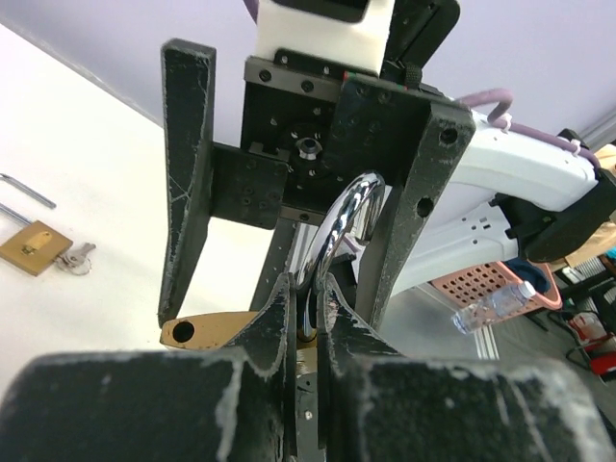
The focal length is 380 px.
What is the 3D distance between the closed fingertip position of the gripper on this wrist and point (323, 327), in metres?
0.057

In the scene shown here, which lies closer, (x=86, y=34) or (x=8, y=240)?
(x=8, y=240)

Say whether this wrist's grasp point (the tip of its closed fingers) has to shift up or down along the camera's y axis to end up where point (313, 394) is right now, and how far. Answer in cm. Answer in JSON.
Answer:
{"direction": "down", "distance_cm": 21.1}

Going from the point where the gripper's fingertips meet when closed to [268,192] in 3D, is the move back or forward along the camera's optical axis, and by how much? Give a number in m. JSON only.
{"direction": "forward", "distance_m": 0.059}

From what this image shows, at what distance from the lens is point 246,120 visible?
7.61 inches

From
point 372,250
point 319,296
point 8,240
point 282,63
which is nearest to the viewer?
point 319,296

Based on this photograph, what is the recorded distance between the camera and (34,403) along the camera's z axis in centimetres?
3.2

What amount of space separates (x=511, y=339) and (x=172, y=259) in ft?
10.233

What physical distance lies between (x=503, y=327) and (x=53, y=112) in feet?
9.978

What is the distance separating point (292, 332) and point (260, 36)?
131 mm

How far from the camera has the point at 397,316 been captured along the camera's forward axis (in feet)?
2.468

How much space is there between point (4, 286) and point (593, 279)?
157.00 inches

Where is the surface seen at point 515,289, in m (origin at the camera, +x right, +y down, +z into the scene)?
(0.427, 0.125, 0.790)

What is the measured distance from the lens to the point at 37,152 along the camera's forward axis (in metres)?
0.490

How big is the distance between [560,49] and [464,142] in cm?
59.5

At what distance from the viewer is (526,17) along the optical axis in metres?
0.567

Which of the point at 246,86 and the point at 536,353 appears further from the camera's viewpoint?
the point at 536,353

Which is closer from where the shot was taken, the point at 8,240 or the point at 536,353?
the point at 8,240

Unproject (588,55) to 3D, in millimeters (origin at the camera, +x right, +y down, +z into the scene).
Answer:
(436, -278, 590)

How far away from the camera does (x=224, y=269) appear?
22.36 inches

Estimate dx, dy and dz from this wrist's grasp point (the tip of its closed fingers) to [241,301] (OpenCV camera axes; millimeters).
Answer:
(-105, 86, 402)

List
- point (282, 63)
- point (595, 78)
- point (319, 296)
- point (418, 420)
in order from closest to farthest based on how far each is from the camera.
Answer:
point (418, 420) → point (319, 296) → point (282, 63) → point (595, 78)

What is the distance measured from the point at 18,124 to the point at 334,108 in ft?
1.697

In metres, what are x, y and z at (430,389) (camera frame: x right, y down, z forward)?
(0.010, 0.014, 0.032)

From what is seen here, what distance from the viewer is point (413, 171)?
166 mm

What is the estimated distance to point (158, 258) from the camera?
510 mm

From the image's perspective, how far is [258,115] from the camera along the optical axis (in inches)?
7.52
